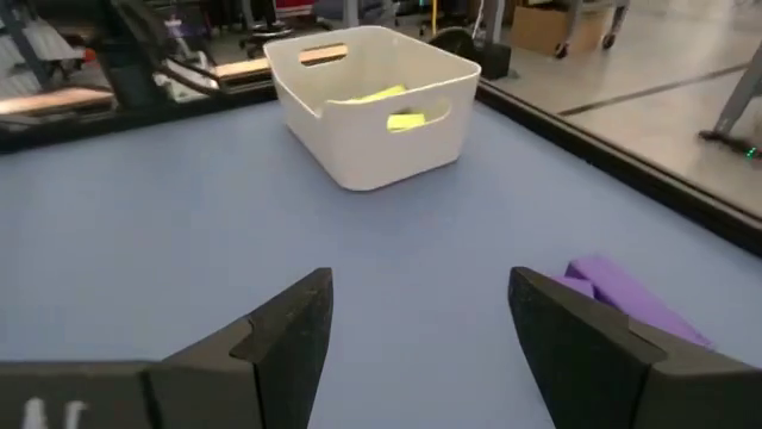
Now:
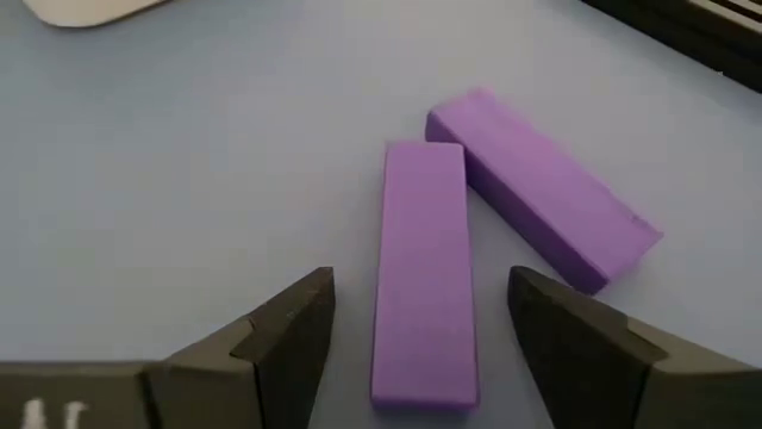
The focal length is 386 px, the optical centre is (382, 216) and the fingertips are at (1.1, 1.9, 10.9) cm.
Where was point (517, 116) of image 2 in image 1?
[623, 271]
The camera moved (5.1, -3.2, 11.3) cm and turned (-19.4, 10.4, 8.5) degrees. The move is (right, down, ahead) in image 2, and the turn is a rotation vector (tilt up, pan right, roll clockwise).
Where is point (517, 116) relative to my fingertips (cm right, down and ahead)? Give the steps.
In image 1: (623, 271)
Lens distortion: small, but the shift is too small to rely on once the turn is undone
Depth by eye ≈ 11.9 cm
Right of the camera = (x − centre x) × depth ÷ focal length = (517 − 382) × 11.9 ÷ 386 = 4.2 cm
Down from the camera = (y − centre y) × depth ÷ focal length = (116 − 216) × 11.9 ÷ 386 = -3.1 cm
From the fingertips = (right, down, depth) − fingertips = (4.2, -3.1, 11.9) − (1.1, 1.9, 10.9) = (3.1, -5.0, 1.0) cm
Between the fingers? no
